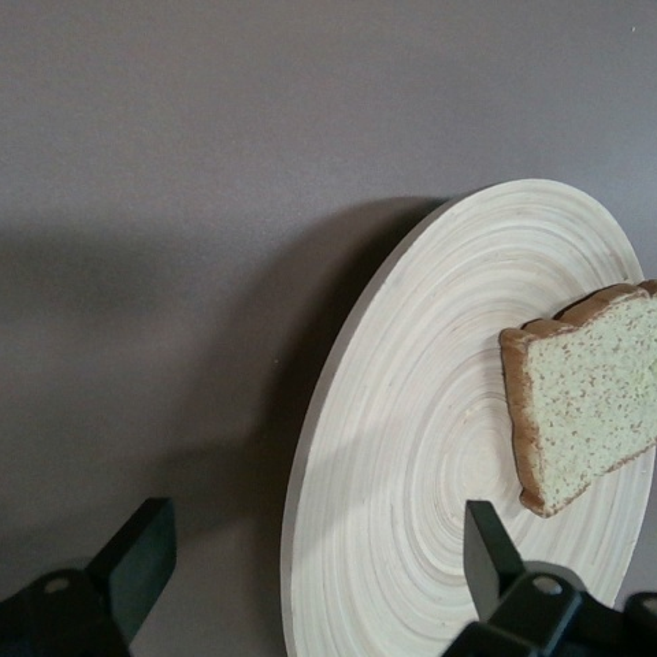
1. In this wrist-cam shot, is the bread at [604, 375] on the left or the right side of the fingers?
right
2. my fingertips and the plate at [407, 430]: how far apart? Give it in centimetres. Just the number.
9.3
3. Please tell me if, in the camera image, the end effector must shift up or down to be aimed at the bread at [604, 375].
up
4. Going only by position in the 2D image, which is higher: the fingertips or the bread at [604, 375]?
the bread at [604, 375]
